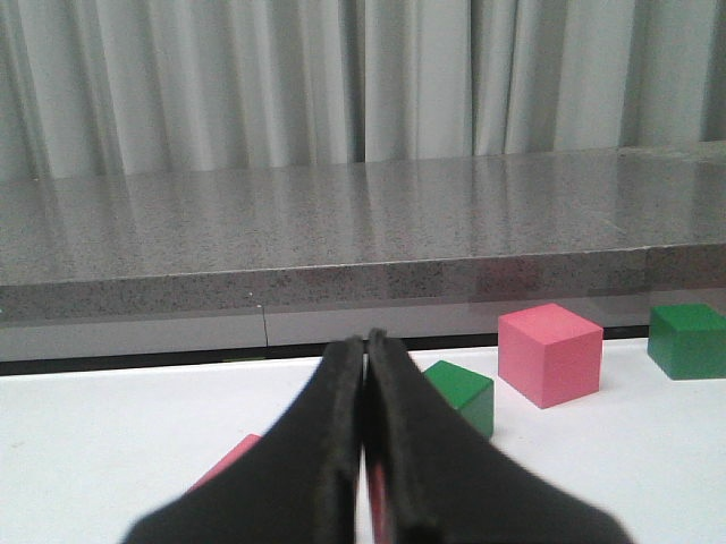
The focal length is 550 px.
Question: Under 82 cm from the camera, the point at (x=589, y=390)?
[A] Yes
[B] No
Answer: A

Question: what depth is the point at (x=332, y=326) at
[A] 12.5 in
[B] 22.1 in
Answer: B

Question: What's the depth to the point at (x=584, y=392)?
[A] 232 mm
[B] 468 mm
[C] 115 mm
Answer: B

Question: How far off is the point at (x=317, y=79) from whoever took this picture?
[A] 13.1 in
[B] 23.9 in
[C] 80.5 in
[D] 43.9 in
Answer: D

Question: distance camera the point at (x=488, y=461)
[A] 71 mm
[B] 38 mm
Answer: A

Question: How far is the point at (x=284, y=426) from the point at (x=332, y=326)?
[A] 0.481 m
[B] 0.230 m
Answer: A

